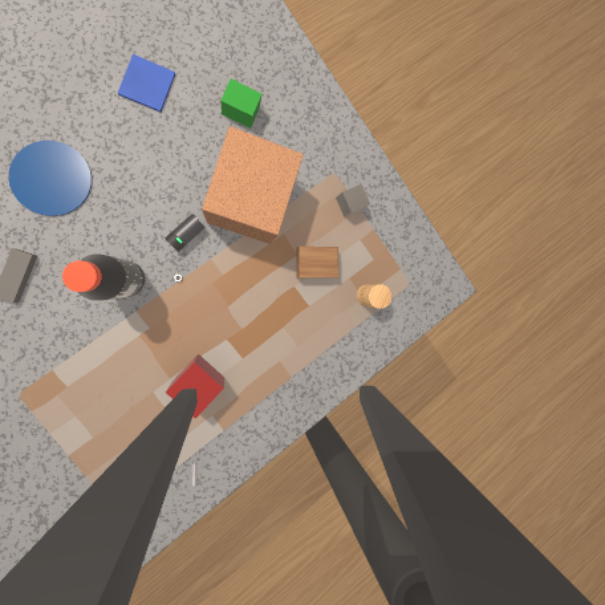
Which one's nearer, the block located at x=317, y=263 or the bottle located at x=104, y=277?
the bottle
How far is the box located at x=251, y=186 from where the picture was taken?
379 mm
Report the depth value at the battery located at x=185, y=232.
427 mm
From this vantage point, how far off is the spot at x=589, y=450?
1677 mm
